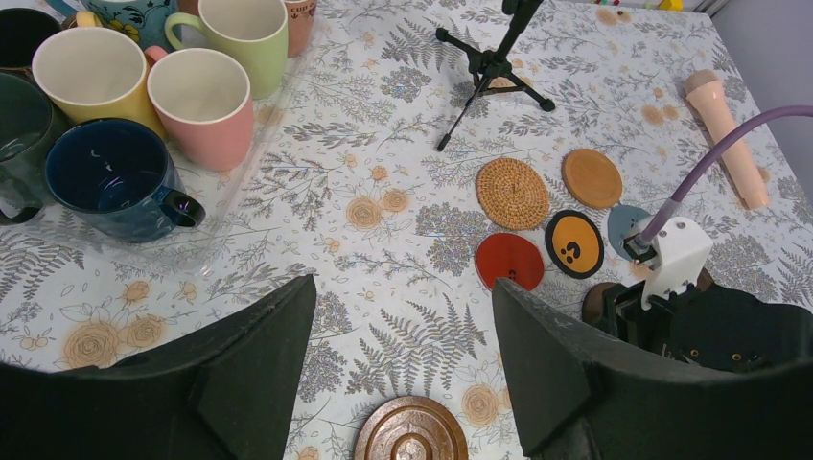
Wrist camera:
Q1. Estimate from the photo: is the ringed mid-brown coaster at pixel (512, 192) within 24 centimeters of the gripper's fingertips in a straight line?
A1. No

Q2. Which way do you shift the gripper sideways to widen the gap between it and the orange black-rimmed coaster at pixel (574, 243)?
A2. left

